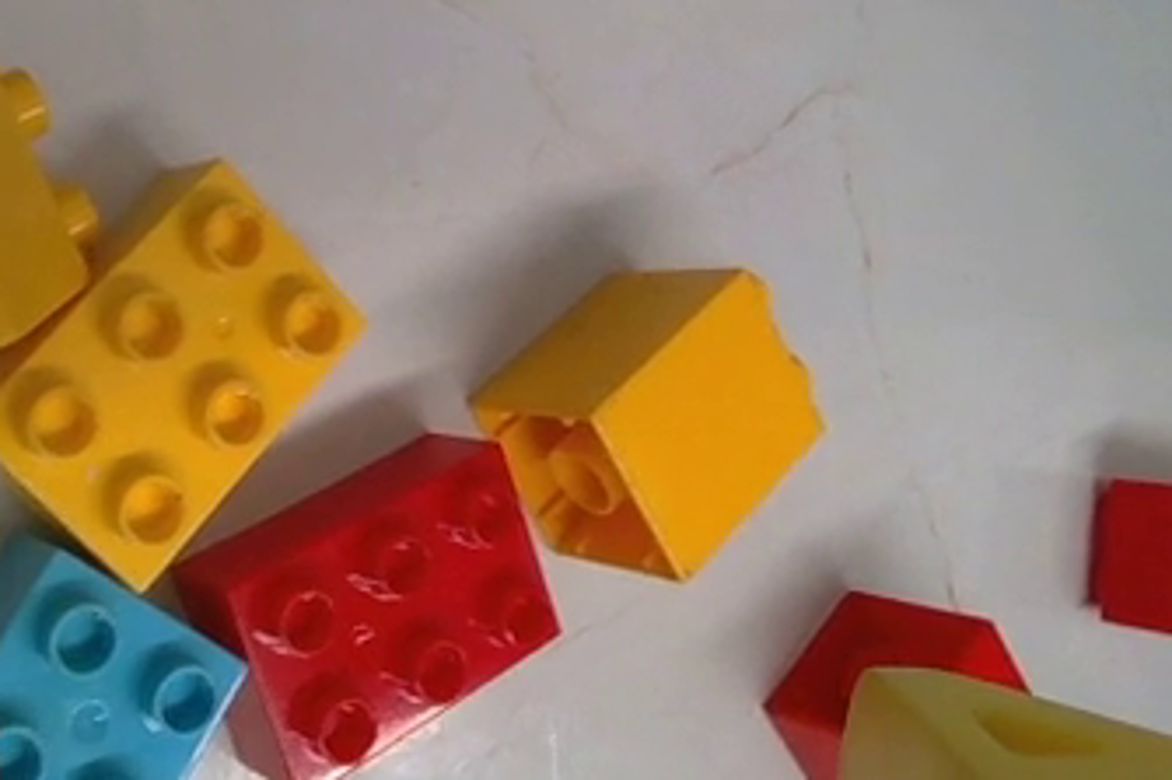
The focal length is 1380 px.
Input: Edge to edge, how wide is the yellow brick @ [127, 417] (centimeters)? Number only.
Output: 3.0
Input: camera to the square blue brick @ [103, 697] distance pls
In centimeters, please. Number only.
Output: 16.9
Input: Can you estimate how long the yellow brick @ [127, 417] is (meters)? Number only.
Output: 0.047
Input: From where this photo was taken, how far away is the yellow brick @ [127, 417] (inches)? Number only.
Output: 6.8
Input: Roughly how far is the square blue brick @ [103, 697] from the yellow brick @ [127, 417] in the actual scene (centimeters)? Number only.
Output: 3.4
